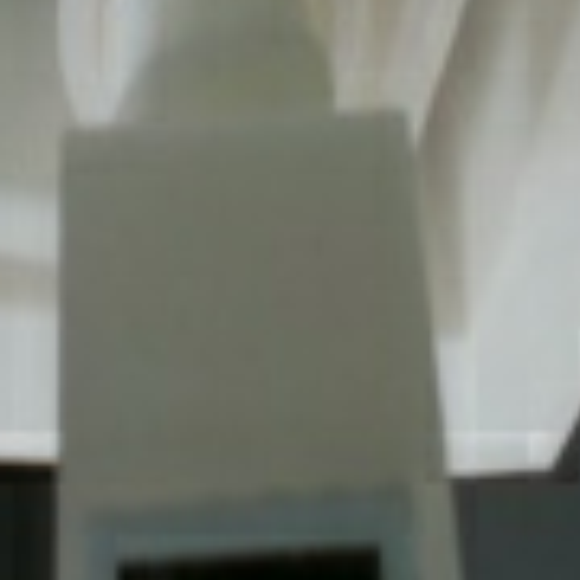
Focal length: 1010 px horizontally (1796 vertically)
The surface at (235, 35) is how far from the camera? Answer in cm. Close to 8.3 centimeters.
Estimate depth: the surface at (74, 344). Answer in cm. Somewhere near 7.1 centimeters.
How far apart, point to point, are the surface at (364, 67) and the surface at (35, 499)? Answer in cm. I'd say 10.3 centimeters.
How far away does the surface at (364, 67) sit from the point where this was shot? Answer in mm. It's 113 millimeters away.
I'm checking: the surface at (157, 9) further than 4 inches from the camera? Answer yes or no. No
